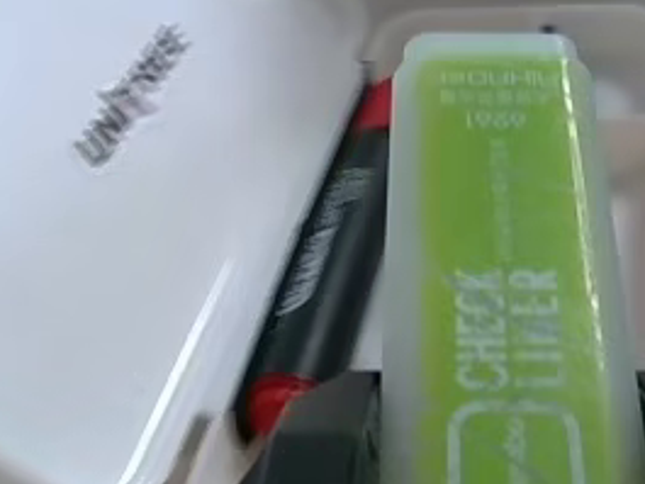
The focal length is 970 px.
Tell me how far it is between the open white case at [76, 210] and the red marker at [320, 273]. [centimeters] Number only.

5.0

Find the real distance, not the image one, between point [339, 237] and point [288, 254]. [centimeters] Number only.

1.3

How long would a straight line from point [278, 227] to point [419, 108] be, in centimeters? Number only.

11.8

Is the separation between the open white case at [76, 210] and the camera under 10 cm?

No

